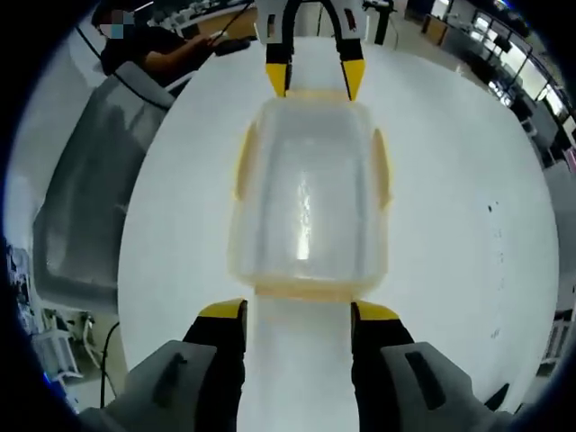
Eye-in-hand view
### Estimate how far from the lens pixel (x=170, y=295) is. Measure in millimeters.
Depth: 181 millimeters.

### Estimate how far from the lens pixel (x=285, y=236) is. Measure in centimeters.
Roughly 19.5 centimeters.

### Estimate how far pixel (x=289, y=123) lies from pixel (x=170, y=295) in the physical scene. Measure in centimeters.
Estimated: 27.1 centimeters.

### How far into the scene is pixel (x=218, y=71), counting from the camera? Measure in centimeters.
The depth is 30.7 centimeters.

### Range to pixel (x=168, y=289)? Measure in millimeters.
184 millimeters, roughly.

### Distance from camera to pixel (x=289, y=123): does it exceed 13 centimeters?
Yes

